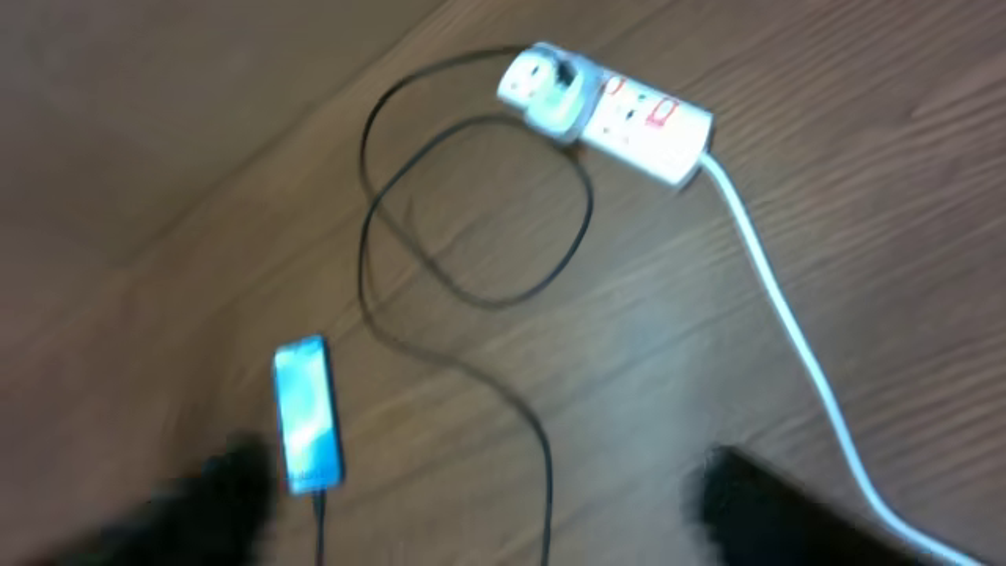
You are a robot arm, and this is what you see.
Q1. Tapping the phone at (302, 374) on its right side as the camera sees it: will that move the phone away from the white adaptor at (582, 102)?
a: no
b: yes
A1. b

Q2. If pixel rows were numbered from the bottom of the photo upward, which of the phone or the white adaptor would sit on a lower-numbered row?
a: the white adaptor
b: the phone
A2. b

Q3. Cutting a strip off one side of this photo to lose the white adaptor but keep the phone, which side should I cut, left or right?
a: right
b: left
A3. a

